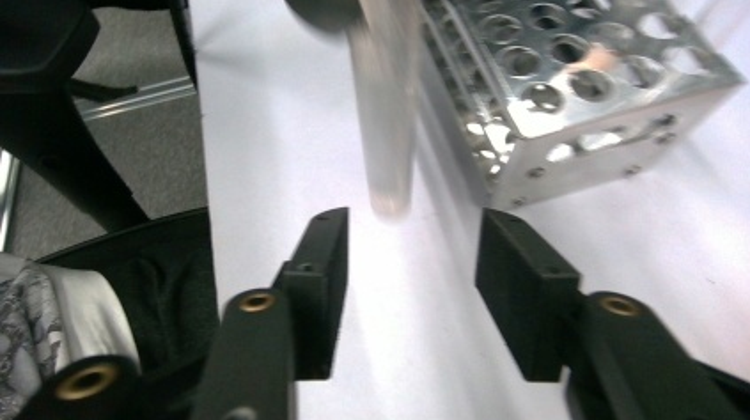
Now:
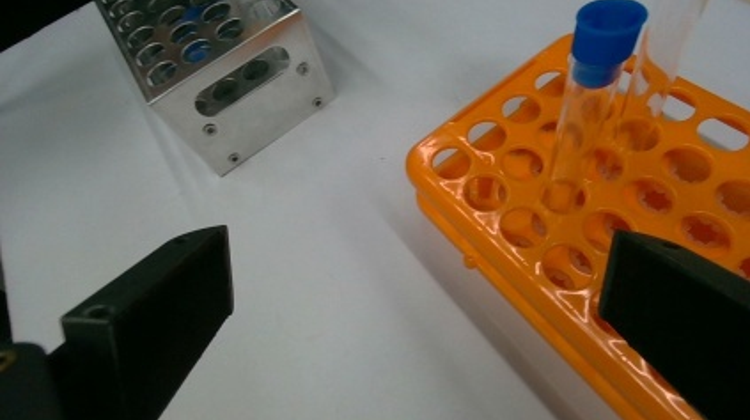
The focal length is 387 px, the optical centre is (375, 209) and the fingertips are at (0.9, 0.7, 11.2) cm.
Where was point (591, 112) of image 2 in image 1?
out of view
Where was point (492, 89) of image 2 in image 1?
out of view
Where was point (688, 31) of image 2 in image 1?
out of view
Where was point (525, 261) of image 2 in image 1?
out of view
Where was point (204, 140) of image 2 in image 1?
[518, 181]
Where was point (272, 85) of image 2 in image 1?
[626, 148]
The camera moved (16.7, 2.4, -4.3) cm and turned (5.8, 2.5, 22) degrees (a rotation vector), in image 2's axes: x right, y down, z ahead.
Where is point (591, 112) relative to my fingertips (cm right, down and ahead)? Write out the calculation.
In image 1: out of view, so can't triangulate
Estimated depth ≈ 12.1 cm
Right of the camera = (x - centre x) × depth / focal length = (591 - 375) × 12.1 / 387 = 6.8 cm
Down from the camera = (y - centre y) × depth / focal length = (112 - 209) × 12.1 / 387 = -3.0 cm
Offset = (right, down, depth) - fingertips = (6.8, -3.0, 12.1) - (0.9, 0.7, 11.2) = (5.9, -3.7, 0.9) cm
If I closed now, would that point be between the fingertips? no
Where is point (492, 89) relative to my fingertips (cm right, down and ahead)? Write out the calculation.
In image 1: out of view, so can't triangulate
Estimated depth ≈ 19.5 cm
Right of the camera = (x - centre x) × depth / focal length = (492 - 375) × 19.5 / 387 = 5.9 cm
Down from the camera = (y - centre y) × depth / focal length = (89 - 209) × 19.5 / 387 = -6.0 cm
Offset = (right, down, depth) - fingertips = (5.9, -6.0, 19.5) - (0.9, 0.7, 11.2) = (5.0, -6.7, 8.3) cm
If I closed now, would that point be between the fingertips? no
